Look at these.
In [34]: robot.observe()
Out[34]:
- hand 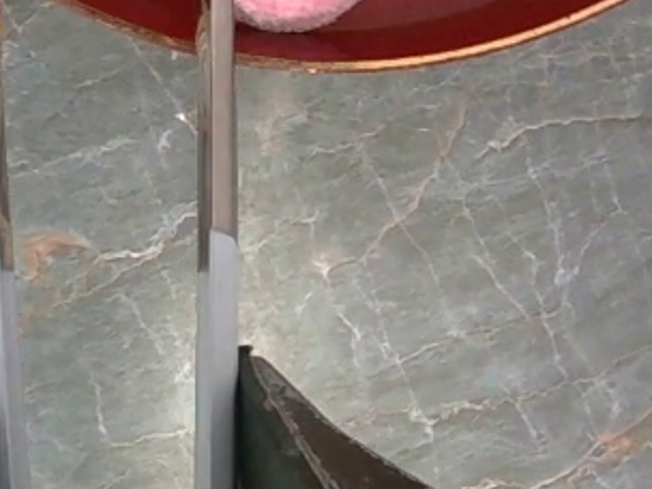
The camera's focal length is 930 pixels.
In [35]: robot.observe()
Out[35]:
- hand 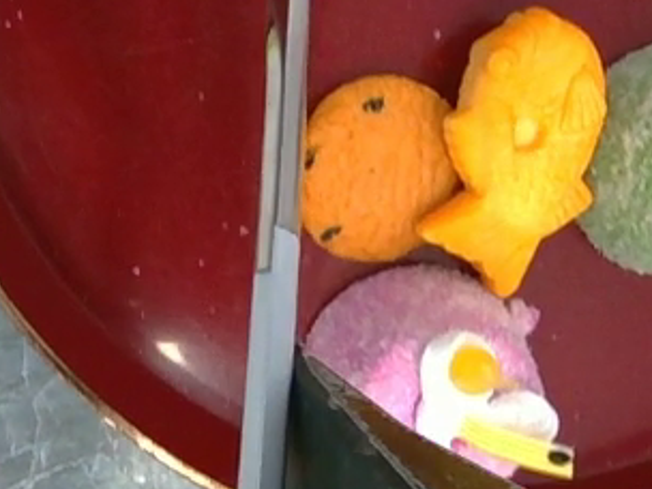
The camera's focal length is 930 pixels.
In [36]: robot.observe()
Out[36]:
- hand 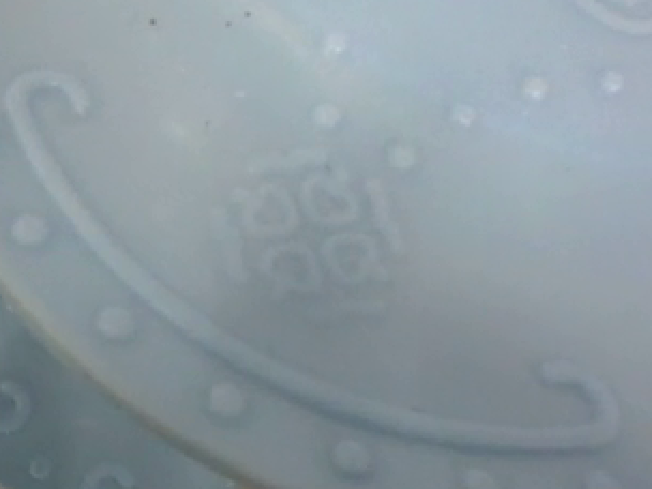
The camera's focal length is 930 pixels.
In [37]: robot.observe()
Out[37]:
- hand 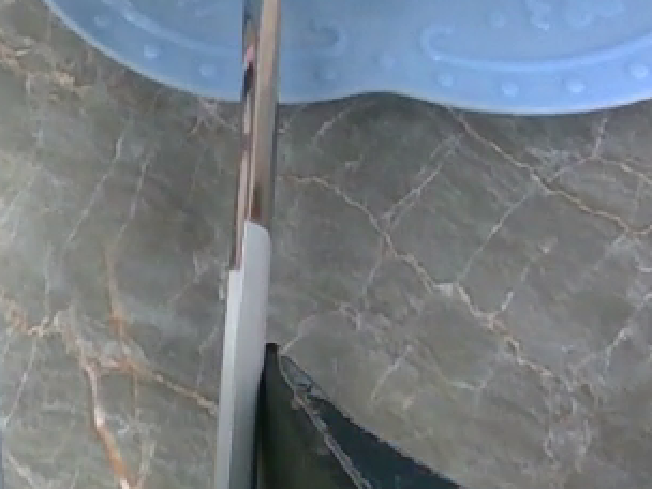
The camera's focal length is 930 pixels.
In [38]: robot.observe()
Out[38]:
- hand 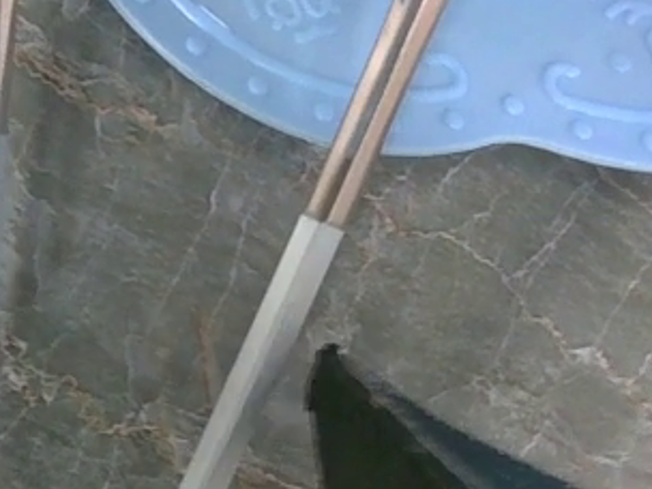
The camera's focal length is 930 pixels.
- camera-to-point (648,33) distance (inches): 7.7
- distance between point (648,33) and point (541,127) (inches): 1.3
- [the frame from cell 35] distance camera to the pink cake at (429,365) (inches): 8.1
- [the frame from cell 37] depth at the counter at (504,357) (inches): 8.7
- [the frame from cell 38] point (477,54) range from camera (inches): 7.2
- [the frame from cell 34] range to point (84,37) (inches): 9.8
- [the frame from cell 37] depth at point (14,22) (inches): 8.3
